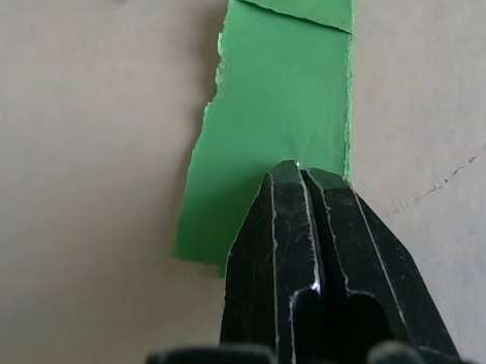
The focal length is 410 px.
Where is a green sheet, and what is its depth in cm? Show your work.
Pixel: (280, 107)
Edges: (217, 72), (350, 103)
Size in pixels = sqrt((350 - 217)^2 + (103 - 72)^2) = 137 px
Real size ≈ 3.9 cm
Depth = focal length * real size / size in pixels = 410 * 3.9 / 137 = 11.7 cm
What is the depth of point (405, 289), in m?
0.061
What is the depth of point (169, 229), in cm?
9.8
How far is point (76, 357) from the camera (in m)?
0.084
